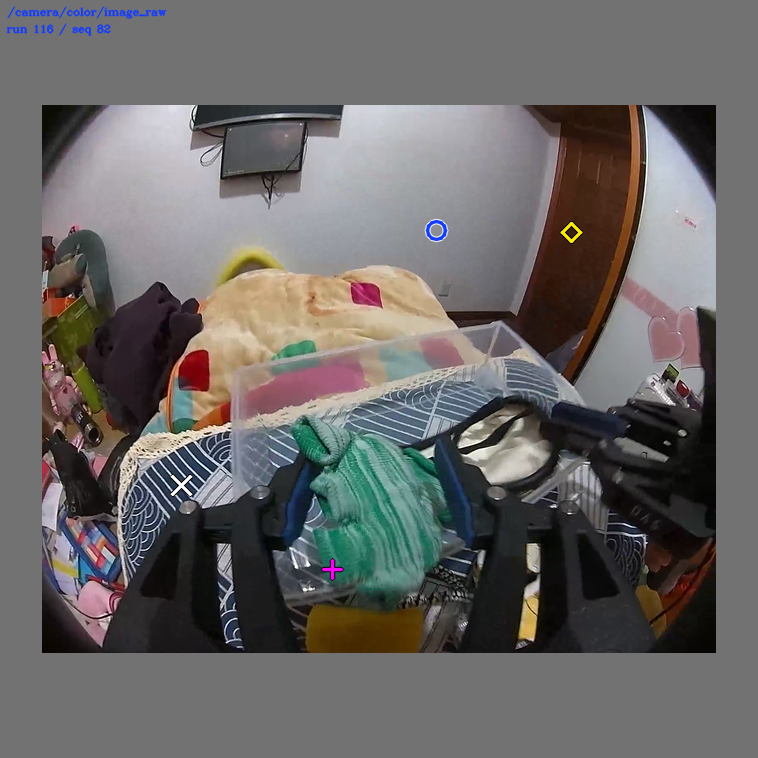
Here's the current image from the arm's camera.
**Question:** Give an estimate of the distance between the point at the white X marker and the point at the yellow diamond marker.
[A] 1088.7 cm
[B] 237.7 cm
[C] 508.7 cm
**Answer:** [B] 237.7 cm

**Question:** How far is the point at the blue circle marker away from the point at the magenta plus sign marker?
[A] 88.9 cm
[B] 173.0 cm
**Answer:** [B] 173.0 cm

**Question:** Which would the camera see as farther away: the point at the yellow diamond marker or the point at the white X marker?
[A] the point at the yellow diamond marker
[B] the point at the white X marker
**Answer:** [A] the point at the yellow diamond marker

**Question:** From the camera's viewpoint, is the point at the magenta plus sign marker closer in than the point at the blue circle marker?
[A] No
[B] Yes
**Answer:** [B] Yes

